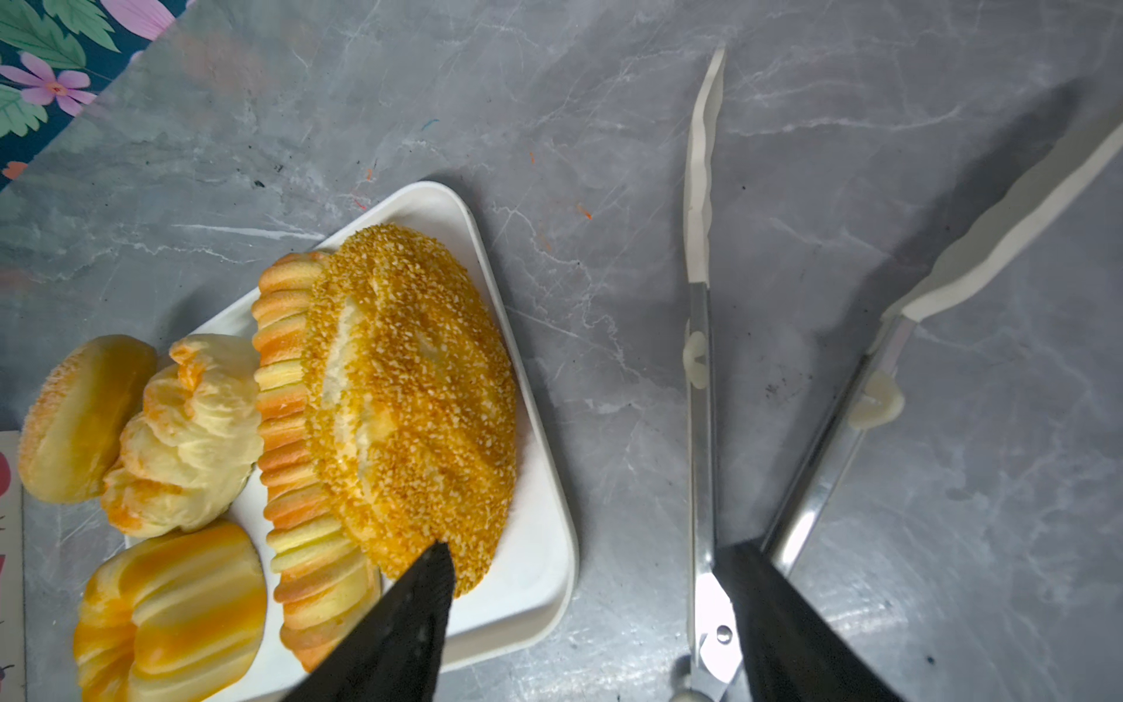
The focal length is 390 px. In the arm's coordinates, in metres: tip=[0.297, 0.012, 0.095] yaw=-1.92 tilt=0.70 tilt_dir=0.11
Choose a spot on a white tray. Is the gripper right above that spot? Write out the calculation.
White tray: pixel (509, 612)
Where the gripper would land: (650, 489)
Gap right in the picture: about -0.068 m
Gap up in the picture: about -0.056 m
Picture right, in the arm's axes = (cos(yaw), sin(yaw)) = (cos(-1.92), sin(-1.92)) = (-0.342, -0.940)
Picture up, in the arm's axes = (-sin(yaw), cos(yaw)) = (0.940, -0.342)
Move = gap right * picture right + gap up * picture up = -0.068 * (-0.342, -0.940) + (-0.056) * (0.940, -0.342) = (-0.029, 0.083) m
New position = tip + move = (0.297, 0.012) + (-0.029, 0.083) = (0.268, 0.095) m
Distance to move = sqrt((-0.029)^2 + 0.083^2) = 0.088 m
Lined up (within 0.02 m)? 0.088 >= 0.02, so no
